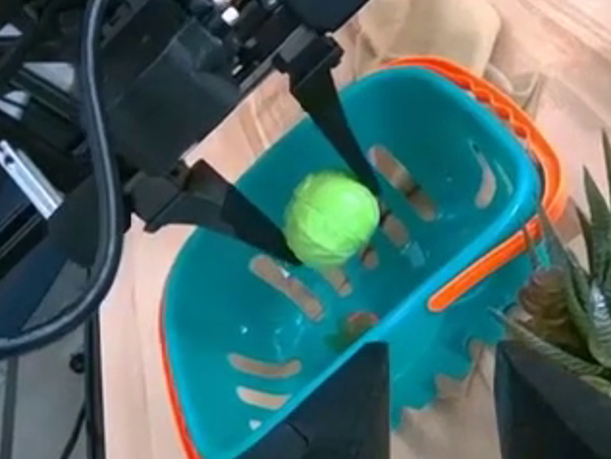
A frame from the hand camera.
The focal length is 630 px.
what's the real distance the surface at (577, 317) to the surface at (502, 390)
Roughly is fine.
Roughly 5 inches.
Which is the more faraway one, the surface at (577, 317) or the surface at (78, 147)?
I'd go with the surface at (78, 147).
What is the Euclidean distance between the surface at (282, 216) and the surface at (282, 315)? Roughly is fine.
3 inches or so.
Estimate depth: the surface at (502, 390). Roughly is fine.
It's 4 inches away.
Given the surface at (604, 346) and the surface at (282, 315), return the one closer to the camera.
The surface at (604, 346) is closer to the camera.
